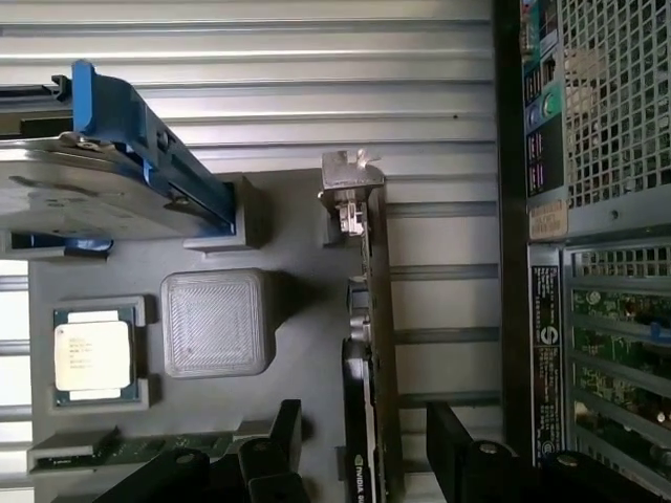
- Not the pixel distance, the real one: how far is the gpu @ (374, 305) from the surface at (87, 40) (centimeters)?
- 25.6 centimeters or so.
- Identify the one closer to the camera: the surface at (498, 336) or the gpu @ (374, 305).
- The gpu @ (374, 305), by the look of it.
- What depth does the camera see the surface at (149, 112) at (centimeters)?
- It's 11.2 centimeters away.
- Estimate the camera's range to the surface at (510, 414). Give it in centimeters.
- Somewhere near 23.6 centimeters.
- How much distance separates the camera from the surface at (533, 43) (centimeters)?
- Around 22.8 centimeters.
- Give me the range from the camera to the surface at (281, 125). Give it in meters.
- The camera is 0.262 meters from the surface at (281, 125).
